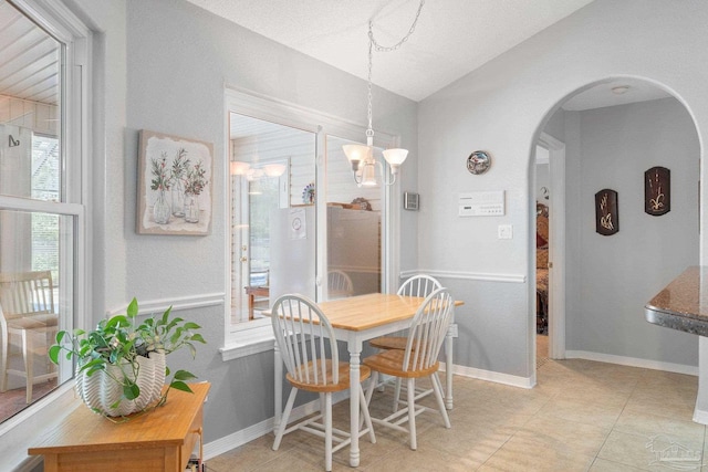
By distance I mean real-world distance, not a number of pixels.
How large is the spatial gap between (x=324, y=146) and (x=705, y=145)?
251 centimetres

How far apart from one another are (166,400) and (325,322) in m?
0.97

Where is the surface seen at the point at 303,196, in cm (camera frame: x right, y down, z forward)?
(-36, -29, 340)

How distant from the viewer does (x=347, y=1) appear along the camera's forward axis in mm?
2775

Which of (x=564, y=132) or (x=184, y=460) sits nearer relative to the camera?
(x=184, y=460)

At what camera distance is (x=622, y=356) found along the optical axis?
4453 millimetres

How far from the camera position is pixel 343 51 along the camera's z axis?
329 centimetres

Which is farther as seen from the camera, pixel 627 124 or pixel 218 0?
pixel 627 124

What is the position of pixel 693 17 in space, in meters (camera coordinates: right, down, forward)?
(2.22, -1.43, 3.10)

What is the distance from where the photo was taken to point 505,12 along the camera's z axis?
3330 mm

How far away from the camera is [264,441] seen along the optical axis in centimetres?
279

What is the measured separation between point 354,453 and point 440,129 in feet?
9.36

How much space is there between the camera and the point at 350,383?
2.52 meters

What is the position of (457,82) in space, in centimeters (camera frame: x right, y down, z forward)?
(91, -135, 414)

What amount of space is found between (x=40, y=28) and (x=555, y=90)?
334 centimetres

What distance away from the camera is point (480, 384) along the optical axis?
12.7 ft

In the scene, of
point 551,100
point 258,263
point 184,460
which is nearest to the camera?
point 184,460

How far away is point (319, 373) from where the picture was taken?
2.61 m

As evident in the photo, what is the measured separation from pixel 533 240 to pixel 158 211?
114 inches

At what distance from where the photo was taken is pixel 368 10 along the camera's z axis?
2.91 metres

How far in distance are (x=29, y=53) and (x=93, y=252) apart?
2.58 ft

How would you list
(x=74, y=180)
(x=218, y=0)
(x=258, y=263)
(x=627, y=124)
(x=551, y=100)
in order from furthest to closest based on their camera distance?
(x=627, y=124) > (x=551, y=100) > (x=258, y=263) > (x=218, y=0) > (x=74, y=180)

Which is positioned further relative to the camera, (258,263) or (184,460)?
(258,263)
